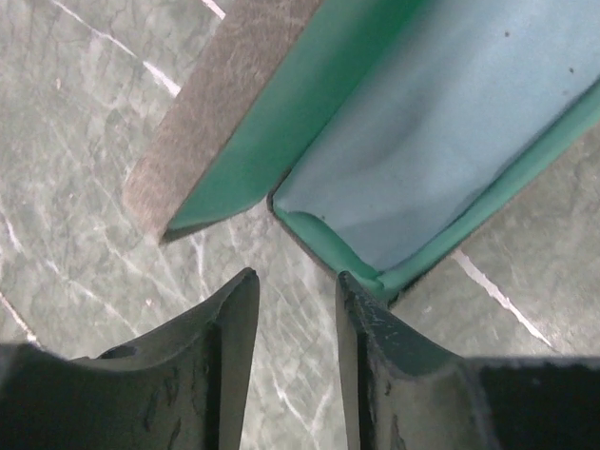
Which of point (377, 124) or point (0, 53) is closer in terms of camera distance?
point (377, 124)

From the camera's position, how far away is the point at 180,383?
0.07 meters

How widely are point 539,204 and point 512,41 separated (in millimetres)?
56

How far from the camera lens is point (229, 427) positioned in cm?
10.4

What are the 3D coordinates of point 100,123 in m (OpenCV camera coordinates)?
(-0.100, -0.051, 0.209)

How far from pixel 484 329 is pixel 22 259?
25.7cm

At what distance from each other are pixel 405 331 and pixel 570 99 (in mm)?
101

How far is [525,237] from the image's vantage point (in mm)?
148

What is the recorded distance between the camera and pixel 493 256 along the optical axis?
153 mm

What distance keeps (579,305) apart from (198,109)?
0.479 feet

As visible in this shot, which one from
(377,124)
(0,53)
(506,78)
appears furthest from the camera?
(0,53)

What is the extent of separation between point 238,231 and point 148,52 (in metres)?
0.09

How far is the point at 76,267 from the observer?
0.769 feet

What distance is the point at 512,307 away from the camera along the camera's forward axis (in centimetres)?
15.3

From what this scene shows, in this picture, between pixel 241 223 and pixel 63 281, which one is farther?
pixel 63 281

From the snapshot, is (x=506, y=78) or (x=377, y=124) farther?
(x=377, y=124)

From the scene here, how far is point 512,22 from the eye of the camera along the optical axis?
129mm

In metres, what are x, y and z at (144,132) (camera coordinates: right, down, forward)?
(-0.075, -0.045, 0.201)

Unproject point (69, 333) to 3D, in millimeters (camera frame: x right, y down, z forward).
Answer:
(-137, 65, 246)

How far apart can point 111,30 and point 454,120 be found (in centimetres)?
16.4

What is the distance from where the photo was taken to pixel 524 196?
145mm

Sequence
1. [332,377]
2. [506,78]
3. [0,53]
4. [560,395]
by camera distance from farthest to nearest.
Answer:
[0,53]
[332,377]
[506,78]
[560,395]

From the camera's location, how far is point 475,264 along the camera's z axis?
0.510ft
